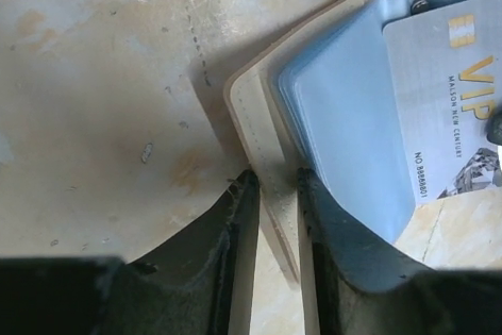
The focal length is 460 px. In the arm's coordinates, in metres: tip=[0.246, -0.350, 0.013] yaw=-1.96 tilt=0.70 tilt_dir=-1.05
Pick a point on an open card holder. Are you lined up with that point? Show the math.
Open card holder: pixel (250, 95)
Going straight down, the gripper lands at: (274, 180)
Error right in the picture ≈ -0.008 m
Error up in the picture ≈ 0.029 m
Picture right, in the arm's axes = (cos(yaw), sin(yaw)) = (cos(-1.96), sin(-1.96)) = (-0.379, -0.925)
Picture up, in the arm's axes = (-sin(yaw), cos(yaw)) = (0.925, -0.379)
Move = error right * picture right + error up * picture up = -0.008 * (-0.379, -0.925) + 0.029 * (0.925, -0.379) = (0.030, -0.004) m
New position = tip + move = (0.246, -0.350) + (0.030, -0.004) = (0.276, -0.354) m
Length of the move = sqrt(0.030^2 + (-0.004)^2) = 0.030 m
Lined up (within 0.02 m)? 0.030 >= 0.02, so no
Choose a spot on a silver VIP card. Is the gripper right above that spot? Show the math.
Silver VIP card: pixel (465, 85)
Going straight down, the gripper lands at: (274, 180)
Error right in the picture ≈ 0.074 m
Error up in the picture ≈ 0.025 m
Picture right, in the arm's axes = (cos(yaw), sin(yaw)) = (cos(-1.96), sin(-1.96)) = (-0.379, -0.925)
Picture up, in the arm's axes = (-sin(yaw), cos(yaw)) = (0.925, -0.379)
Move = error right * picture right + error up * picture up = 0.074 * (-0.379, -0.925) + 0.025 * (0.925, -0.379) = (-0.005, -0.078) m
New position = tip + move = (0.246, -0.350) + (-0.005, -0.078) = (0.241, -0.428) m
Length of the move = sqrt((-0.005)^2 + (-0.078)^2) = 0.078 m
Lined up (within 0.02 m)? 0.078 >= 0.02, so no
